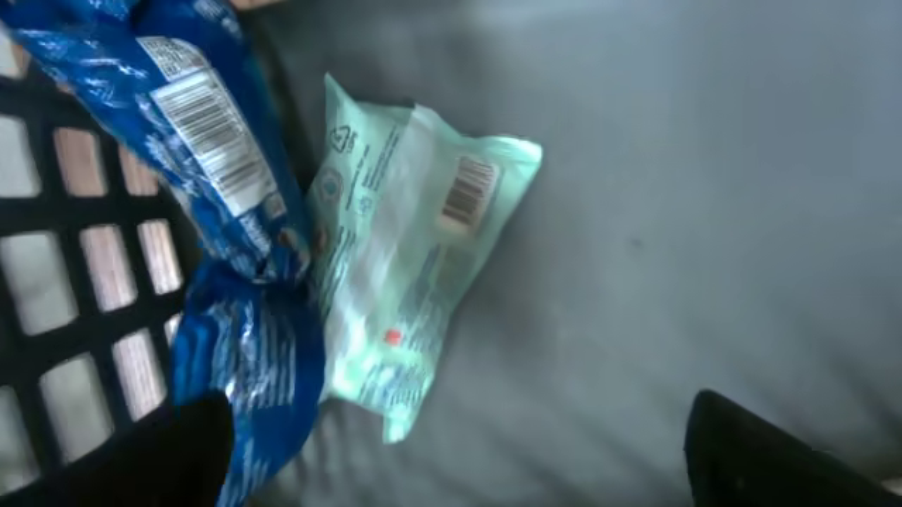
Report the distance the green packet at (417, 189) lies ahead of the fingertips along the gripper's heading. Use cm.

8.1 cm.

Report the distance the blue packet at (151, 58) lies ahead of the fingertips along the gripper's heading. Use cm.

5.0 cm.

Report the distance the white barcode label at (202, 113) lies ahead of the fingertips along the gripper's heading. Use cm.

5.3 cm.

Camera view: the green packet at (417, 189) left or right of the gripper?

Left.

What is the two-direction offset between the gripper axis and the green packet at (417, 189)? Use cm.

Left: 1.1 cm, then up: 2.3 cm.

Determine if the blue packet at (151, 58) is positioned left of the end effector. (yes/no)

Yes.

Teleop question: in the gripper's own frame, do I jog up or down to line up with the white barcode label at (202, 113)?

Up.

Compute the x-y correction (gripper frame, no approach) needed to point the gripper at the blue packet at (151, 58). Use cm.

Left: 7.3 cm, then up: 6.7 cm.

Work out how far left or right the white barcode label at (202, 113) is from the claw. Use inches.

Left: 2.6 in.

